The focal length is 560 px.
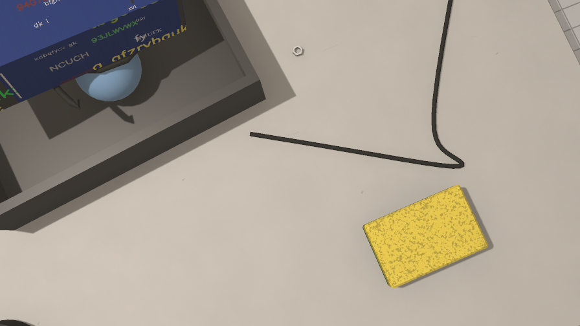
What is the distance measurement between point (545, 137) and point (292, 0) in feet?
1.00

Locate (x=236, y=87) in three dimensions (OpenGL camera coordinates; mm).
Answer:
(-50, 71, -529)

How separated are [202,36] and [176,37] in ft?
0.09

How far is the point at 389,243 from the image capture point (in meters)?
0.56

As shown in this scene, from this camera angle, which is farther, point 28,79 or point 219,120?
point 219,120

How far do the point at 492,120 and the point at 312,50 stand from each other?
0.20 metres

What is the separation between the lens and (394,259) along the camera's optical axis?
55.3 cm

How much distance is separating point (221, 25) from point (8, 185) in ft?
0.94

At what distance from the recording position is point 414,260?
0.55m

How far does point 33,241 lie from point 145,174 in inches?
5.37

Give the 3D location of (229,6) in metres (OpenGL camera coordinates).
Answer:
(-0.067, 0.173, -0.619)

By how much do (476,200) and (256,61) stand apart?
0.901 ft

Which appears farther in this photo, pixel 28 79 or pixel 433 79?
pixel 433 79

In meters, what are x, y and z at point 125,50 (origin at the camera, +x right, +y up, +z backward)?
(-0.156, 0.107, -0.535)

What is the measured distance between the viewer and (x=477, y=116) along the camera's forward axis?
594 mm

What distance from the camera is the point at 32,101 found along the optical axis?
609 millimetres

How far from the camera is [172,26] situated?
1.772 ft

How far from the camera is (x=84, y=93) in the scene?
0.61 metres

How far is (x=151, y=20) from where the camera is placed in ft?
1.69

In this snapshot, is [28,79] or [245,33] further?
[245,33]

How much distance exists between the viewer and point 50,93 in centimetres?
61.0
